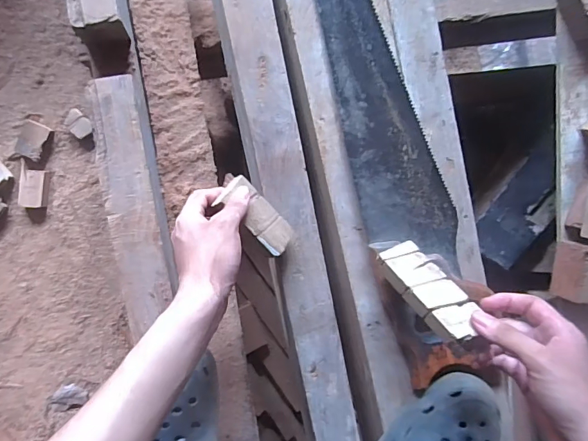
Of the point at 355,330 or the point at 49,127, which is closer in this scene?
the point at 355,330

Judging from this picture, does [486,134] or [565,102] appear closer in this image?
[565,102]

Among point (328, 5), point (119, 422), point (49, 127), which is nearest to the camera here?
point (119, 422)

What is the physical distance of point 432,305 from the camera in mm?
399

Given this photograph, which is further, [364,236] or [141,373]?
[364,236]

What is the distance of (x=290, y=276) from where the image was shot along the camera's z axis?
478 millimetres

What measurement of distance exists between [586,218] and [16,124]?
974 millimetres

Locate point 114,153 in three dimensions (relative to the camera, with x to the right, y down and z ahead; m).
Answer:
(-0.185, -0.068, 0.425)

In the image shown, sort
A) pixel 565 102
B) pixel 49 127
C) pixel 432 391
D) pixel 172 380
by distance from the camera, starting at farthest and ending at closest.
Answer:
pixel 49 127 > pixel 565 102 > pixel 432 391 > pixel 172 380

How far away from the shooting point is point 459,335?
381 mm

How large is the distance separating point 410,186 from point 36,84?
71.6cm

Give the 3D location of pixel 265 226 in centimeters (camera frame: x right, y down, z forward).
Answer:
(-3.0, 0.6, 43.0)

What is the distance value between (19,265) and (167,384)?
65.8 cm

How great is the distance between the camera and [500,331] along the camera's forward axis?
0.37 meters

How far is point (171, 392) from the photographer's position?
1.036ft

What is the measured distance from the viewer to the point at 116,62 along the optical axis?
478 mm

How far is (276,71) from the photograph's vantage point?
45.0 centimetres

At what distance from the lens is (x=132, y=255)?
1.443ft

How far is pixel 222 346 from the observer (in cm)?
55.9

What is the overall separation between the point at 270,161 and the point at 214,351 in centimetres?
26.5

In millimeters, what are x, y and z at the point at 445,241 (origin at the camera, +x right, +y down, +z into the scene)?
(164, 23, 495)

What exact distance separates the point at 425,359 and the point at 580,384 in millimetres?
167

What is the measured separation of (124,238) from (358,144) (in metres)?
0.26
